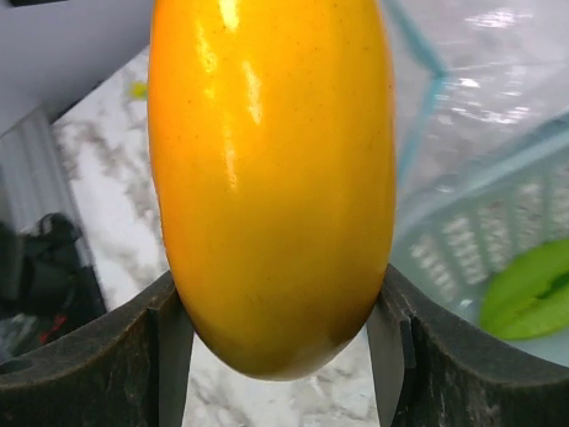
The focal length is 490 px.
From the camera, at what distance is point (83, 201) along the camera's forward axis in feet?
2.004

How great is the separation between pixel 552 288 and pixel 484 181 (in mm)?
132

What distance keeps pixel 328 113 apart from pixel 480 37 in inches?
17.14

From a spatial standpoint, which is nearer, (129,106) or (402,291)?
(402,291)

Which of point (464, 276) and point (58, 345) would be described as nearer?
point (58, 345)

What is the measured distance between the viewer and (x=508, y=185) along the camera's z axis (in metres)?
0.252

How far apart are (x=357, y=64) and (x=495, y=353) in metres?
0.057

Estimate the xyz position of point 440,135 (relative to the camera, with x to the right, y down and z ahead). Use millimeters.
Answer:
(145, -72, 443)

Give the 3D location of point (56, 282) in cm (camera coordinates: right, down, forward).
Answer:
(-24.7, 7.5, 53.3)

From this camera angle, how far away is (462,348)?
0.258 feet

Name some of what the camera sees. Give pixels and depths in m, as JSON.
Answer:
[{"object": "orange-yellow mango", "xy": [272, 135], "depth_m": 0.089}]

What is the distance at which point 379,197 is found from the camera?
104 millimetres

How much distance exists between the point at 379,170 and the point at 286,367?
0.171 ft

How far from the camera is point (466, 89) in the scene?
0.446m

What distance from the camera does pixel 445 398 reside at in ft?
0.236

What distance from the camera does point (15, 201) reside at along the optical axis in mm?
664

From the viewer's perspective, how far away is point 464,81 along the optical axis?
450 mm
